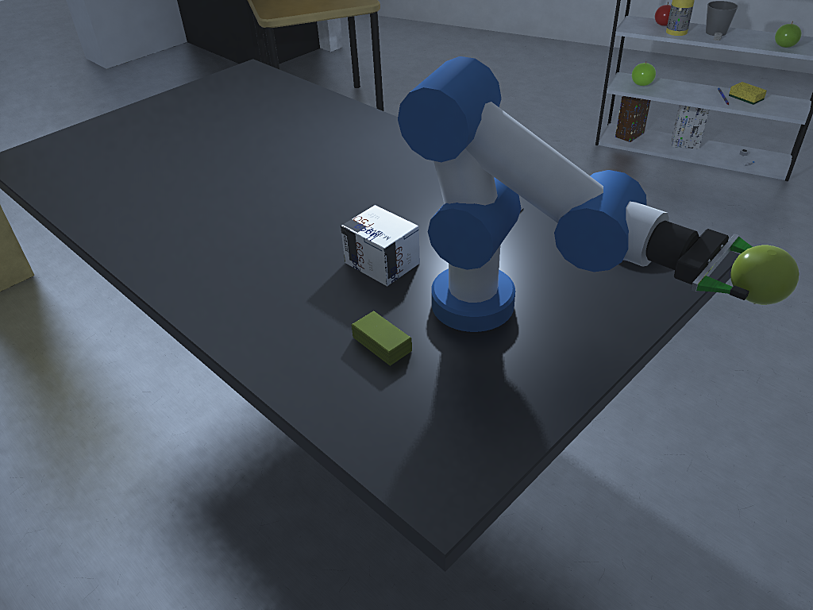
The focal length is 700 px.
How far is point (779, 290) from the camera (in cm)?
72.1
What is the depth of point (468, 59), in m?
0.81
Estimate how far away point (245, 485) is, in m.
1.49
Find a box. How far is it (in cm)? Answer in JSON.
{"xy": [381, 245], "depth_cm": 98.4}
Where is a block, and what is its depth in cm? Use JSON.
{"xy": [382, 337], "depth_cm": 90.2}
